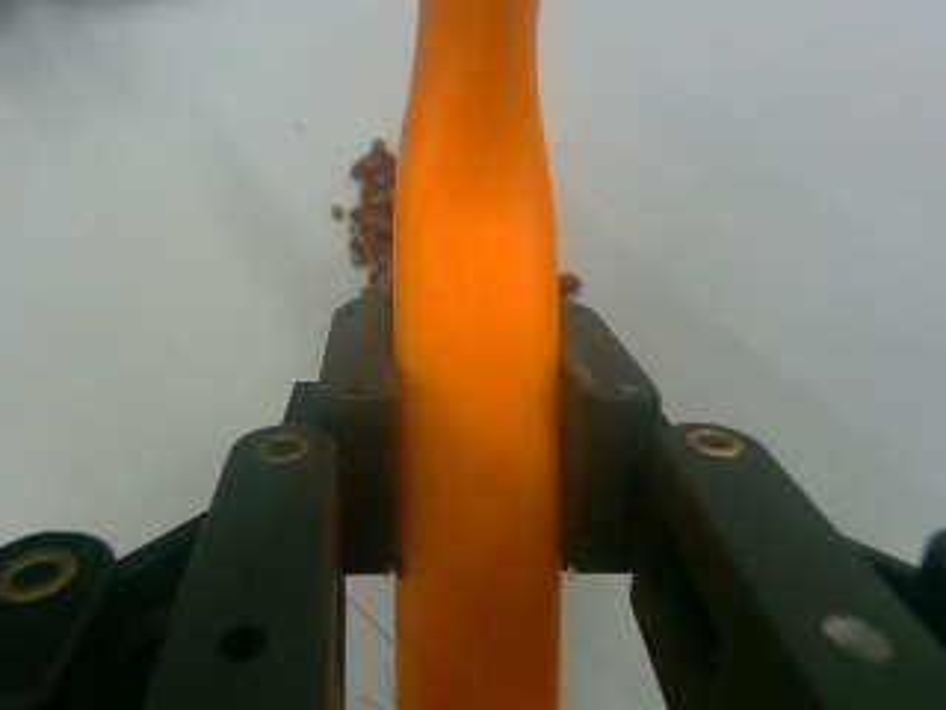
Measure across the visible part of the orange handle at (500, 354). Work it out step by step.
Physical size ≈ 1.9 cm
Edge pixels: (397, 355), (557, 354)
Size in pixels = √((557 - 397)² + (355 - 354)²) = 160 px
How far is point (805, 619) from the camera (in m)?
0.048
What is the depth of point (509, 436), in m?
0.074
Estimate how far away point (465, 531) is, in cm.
7.4
